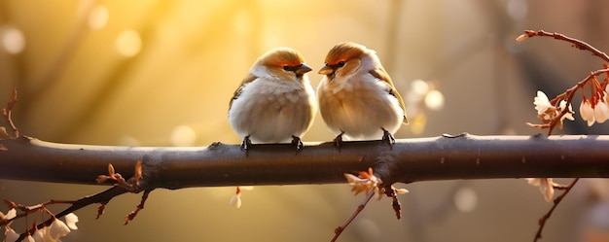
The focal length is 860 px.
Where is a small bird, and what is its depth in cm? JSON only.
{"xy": [274, 100], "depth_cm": 80.3}
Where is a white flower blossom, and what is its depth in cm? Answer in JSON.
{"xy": [552, 110], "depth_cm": 71.1}
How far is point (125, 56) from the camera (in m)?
1.10
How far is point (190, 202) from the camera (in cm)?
109.9
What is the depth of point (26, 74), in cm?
108.5
